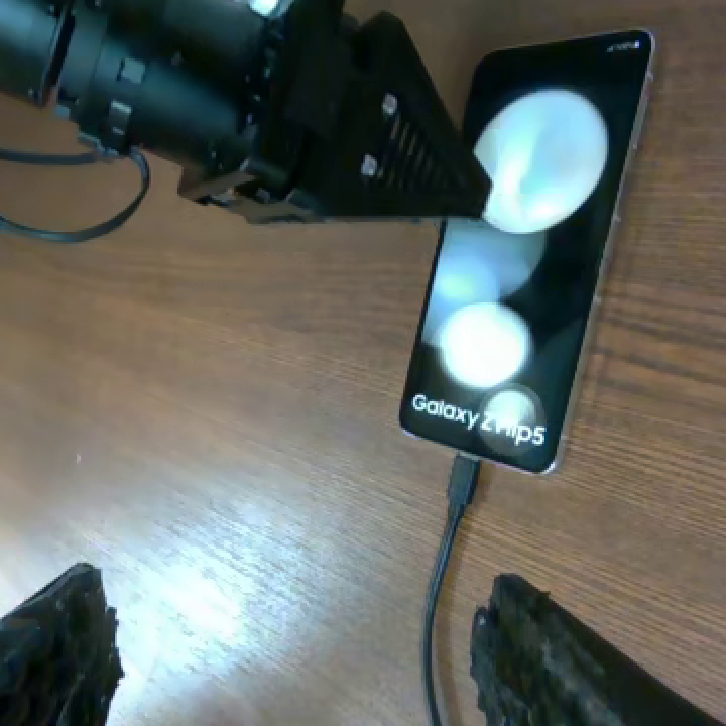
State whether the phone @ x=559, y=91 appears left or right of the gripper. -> right
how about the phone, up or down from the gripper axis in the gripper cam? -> up
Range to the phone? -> 25.3 centimetres
